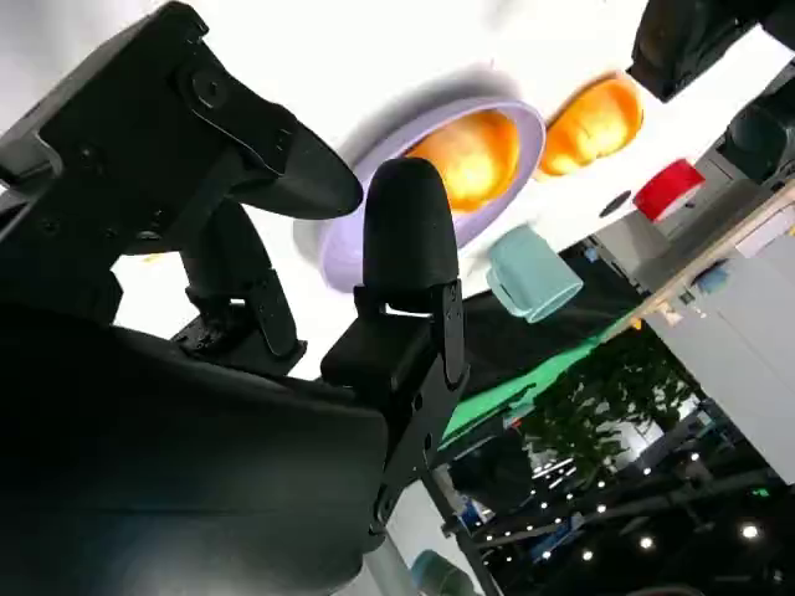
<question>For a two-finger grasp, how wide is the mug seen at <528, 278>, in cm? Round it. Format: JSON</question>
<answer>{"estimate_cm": 11}</answer>
